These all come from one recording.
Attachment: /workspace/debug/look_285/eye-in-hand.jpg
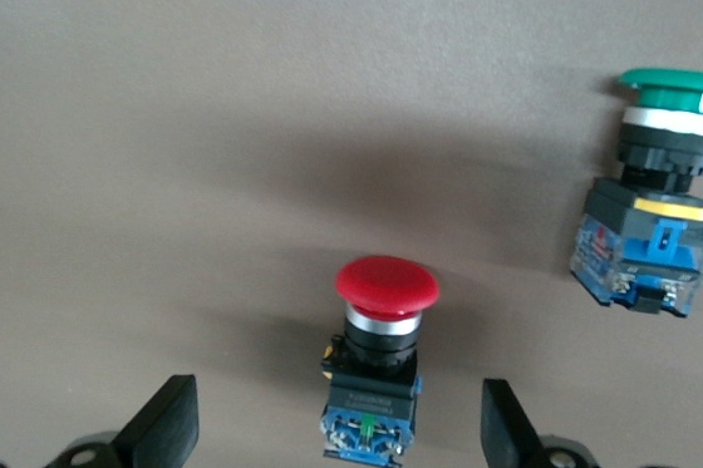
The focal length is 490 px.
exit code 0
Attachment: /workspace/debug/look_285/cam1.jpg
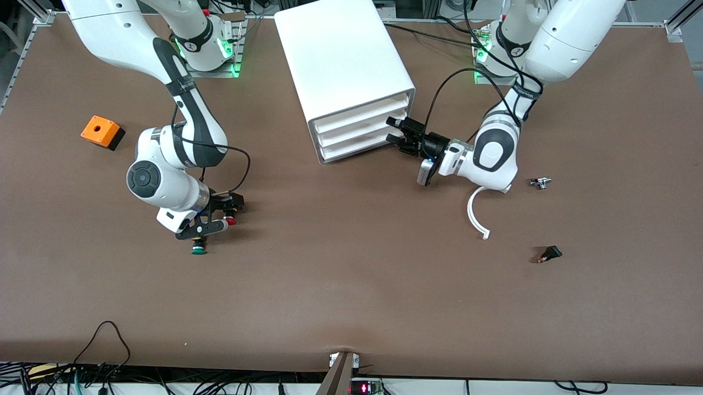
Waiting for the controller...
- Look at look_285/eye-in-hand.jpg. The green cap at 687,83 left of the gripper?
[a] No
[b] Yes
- a
